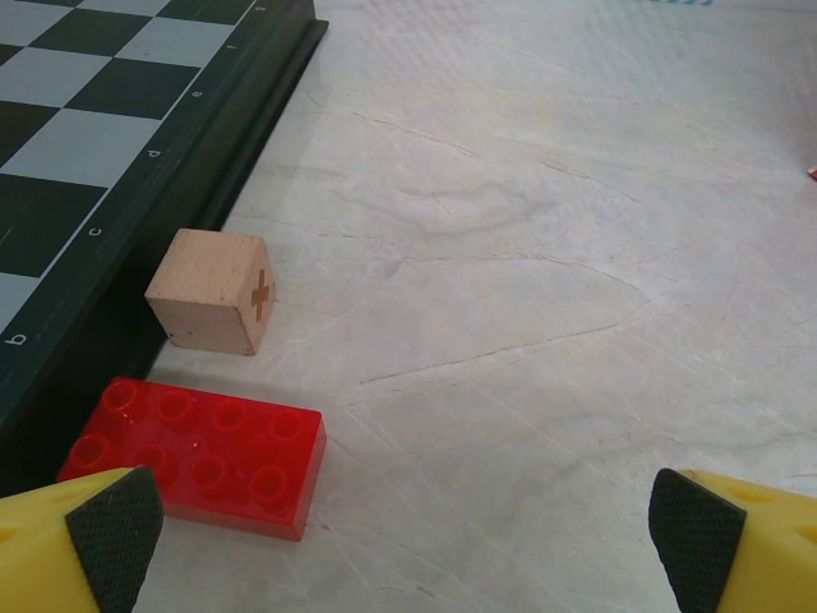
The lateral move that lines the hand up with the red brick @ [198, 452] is 5.5 centimeters to the left.
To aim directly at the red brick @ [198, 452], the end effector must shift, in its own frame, down.
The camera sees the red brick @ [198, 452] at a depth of 13.4 centimeters.
